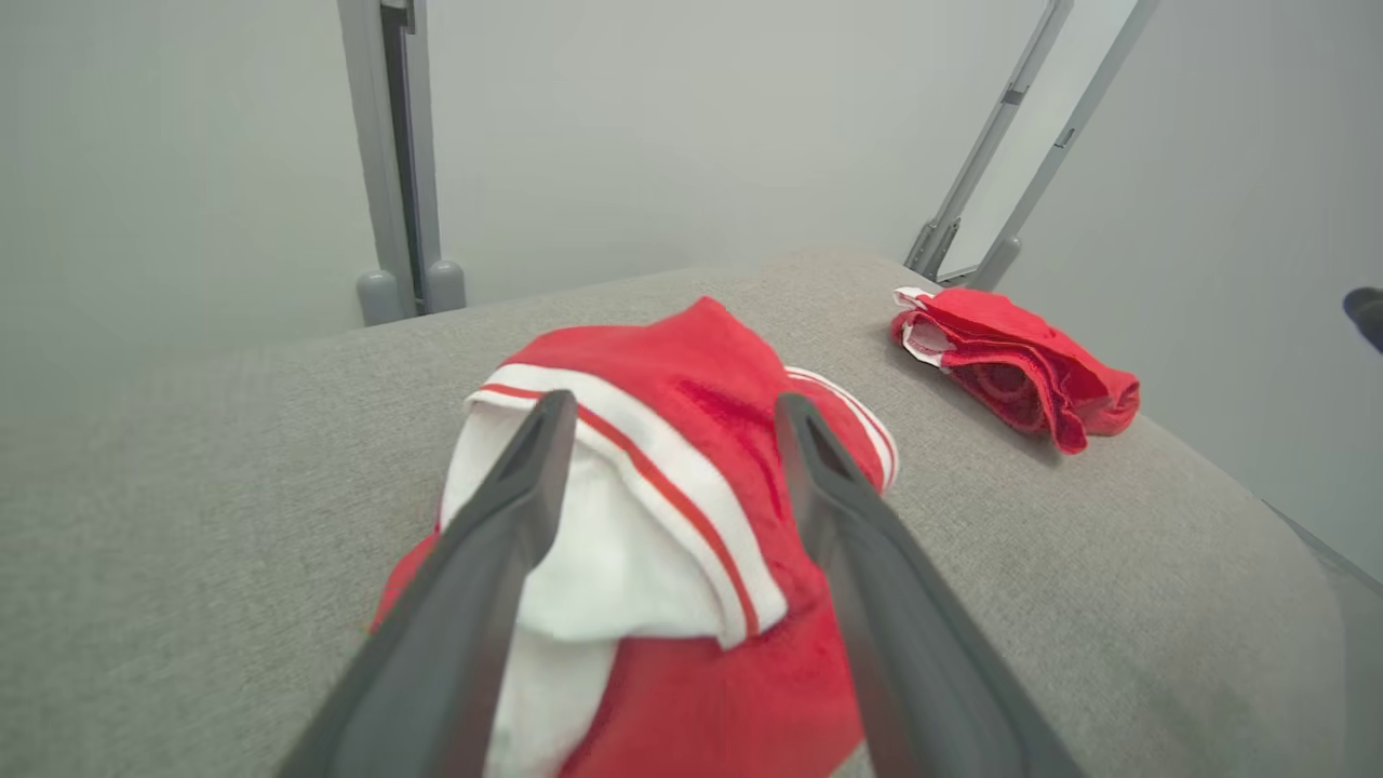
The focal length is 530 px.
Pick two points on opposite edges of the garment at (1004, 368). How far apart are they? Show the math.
Real size: about 7.4 cm
Endpoints: (984, 403), (1037, 316)
Apparent size = sqrt((1037 - 984)^2 + (403 - 316)^2) = 102 px
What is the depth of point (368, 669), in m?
0.056
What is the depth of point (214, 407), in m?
0.246
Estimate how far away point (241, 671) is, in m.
0.162
